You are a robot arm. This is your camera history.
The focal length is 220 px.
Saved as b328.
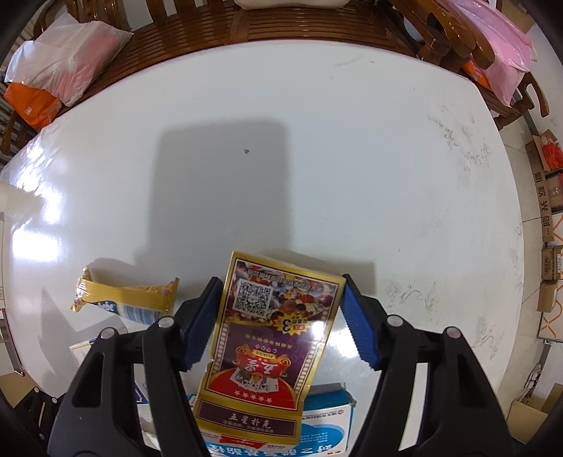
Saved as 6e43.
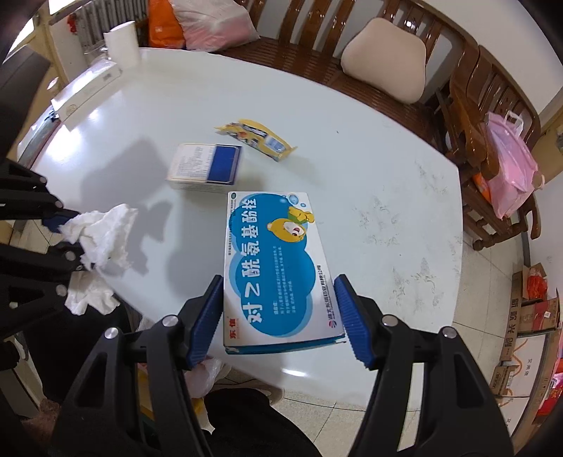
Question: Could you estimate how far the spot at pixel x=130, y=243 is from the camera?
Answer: 20.9 centimetres.

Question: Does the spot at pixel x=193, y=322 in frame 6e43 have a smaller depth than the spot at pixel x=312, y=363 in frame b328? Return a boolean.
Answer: True

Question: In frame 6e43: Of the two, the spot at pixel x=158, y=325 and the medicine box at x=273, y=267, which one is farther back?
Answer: The medicine box at x=273, y=267.

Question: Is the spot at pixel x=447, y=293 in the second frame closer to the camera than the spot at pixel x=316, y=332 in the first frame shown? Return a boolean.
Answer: False

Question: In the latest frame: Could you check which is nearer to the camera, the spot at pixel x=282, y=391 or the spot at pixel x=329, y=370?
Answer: The spot at pixel x=329, y=370.

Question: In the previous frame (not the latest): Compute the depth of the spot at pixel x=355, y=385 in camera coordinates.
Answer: 11.3 centimetres.

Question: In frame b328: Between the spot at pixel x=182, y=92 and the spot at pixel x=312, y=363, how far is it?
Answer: 22.1 centimetres.

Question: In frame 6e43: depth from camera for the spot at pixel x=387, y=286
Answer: 23.8 centimetres.

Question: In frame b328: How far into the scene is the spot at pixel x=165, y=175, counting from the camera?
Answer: 13.6 centimetres.

